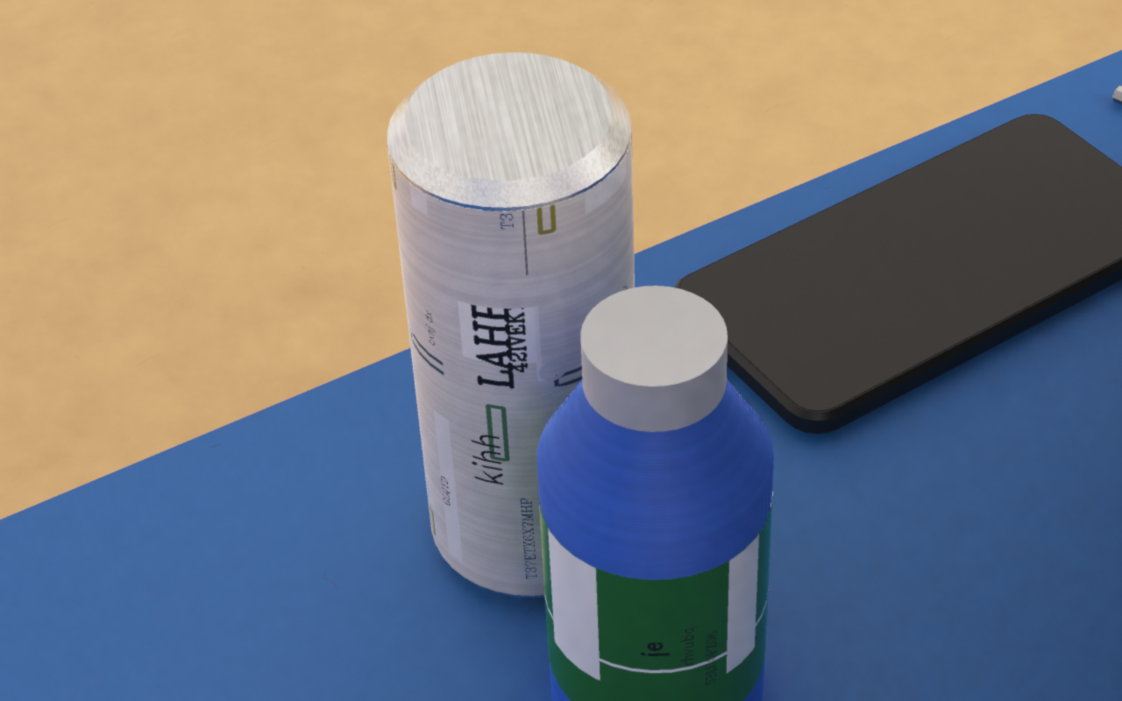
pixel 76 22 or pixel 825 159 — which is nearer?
pixel 825 159

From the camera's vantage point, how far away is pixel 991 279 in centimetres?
61.7

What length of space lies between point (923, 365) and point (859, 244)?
5.1cm

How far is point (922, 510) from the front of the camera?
0.566 metres

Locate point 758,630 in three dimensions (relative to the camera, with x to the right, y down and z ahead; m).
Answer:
(0.045, 0.063, 0.496)

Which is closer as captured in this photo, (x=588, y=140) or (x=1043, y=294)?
(x=588, y=140)

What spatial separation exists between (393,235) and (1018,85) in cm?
50.7

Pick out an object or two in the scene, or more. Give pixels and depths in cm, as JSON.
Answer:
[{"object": "phone", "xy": [919, 272], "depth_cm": 62.0}]

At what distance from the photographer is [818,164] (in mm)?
1659

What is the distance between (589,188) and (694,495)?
0.068m

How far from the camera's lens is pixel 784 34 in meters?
1.781

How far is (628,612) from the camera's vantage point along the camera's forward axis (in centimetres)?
47.1

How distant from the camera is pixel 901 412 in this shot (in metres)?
0.592

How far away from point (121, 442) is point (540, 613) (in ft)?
3.183

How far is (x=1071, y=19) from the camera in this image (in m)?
1.781

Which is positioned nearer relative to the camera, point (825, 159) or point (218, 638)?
point (218, 638)

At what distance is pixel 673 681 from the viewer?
48.7 centimetres

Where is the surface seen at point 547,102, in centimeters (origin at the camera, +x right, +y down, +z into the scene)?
(-0.3, -5.4, 47.6)
